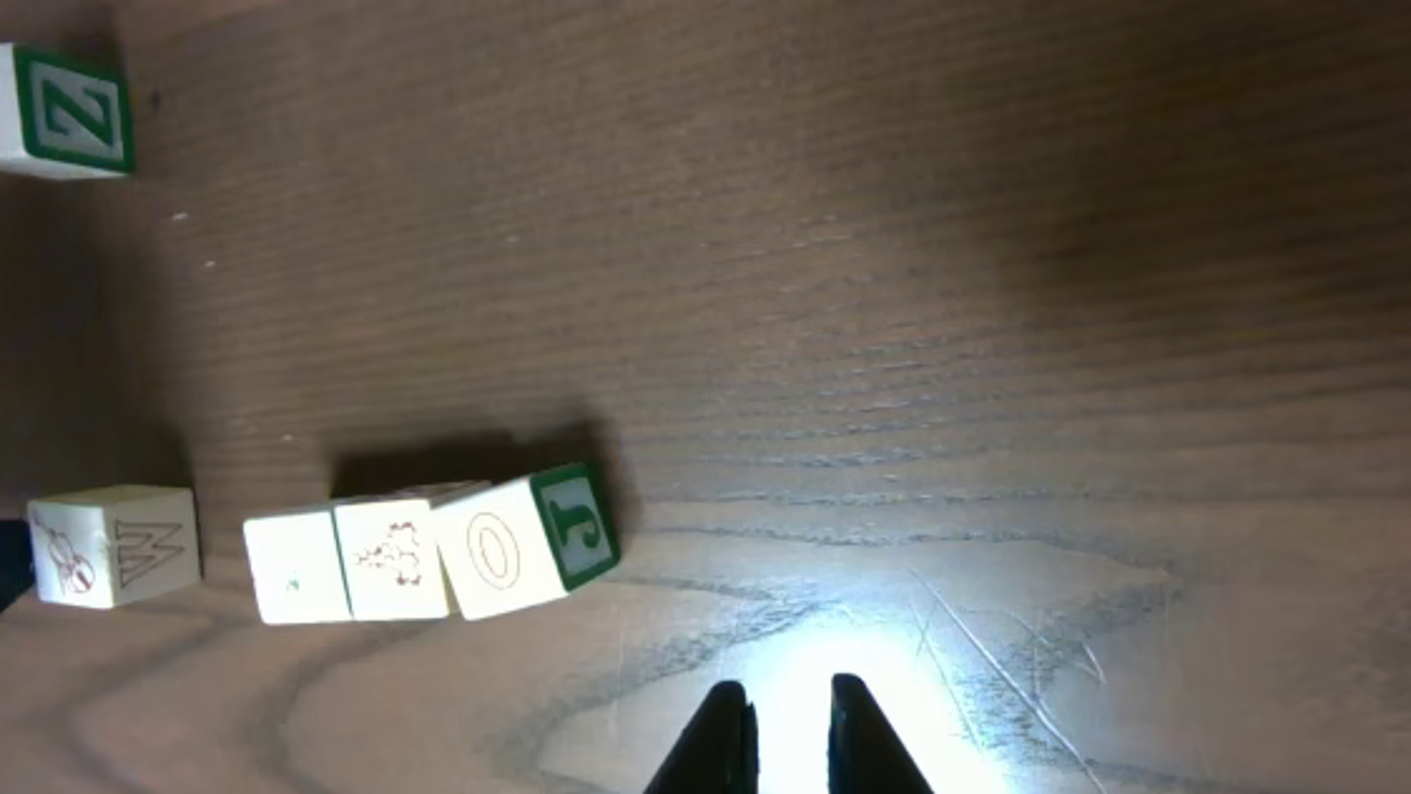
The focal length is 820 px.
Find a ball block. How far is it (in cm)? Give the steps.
Location: (292, 543)
Opposite edges: (286, 513), (307, 622)
Apparent span = √((307 − 286)² + (622 − 513)²) = 111 px
True span ≈ 2.9 cm
Depth = focal length × true span ÷ apparent span = 820 × 2.9 ÷ 111 = 21.4 cm
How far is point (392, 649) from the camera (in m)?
0.246
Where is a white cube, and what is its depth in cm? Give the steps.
Location: (53, 101)
Opposite edges: (56, 56), (56, 177)
Apparent span = 177 − 56 = 121 px
True span ≈ 3.3 cm
Depth = focal length × true span ÷ apparent span = 820 × 3.3 ÷ 121 = 22.4 cm
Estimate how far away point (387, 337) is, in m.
0.232
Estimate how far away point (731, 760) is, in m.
0.073
